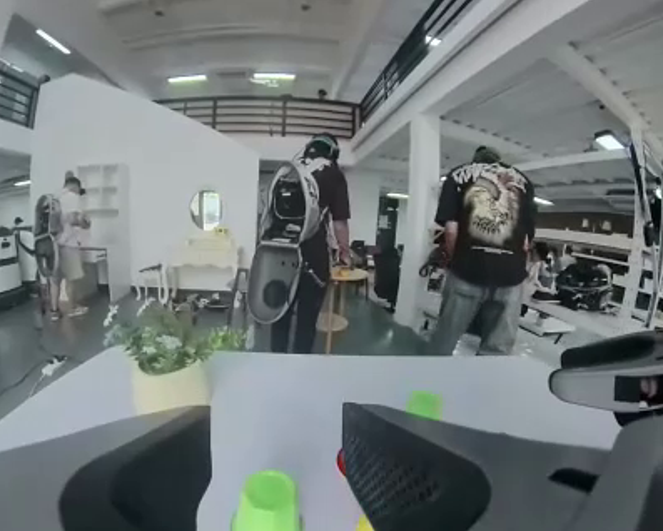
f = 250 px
Measured from the camera, the point at <204, 114> sits behind the point at <207, 289> by 1.11 meters.
Depth-wise, of the point at <391, 303> and the point at <70, 423>, the nearer is the point at <70, 423>.
The depth of the point at <77, 96> is 2.16 meters.
Looking through the camera, the point at <234, 176> is about 3.19 meters away.
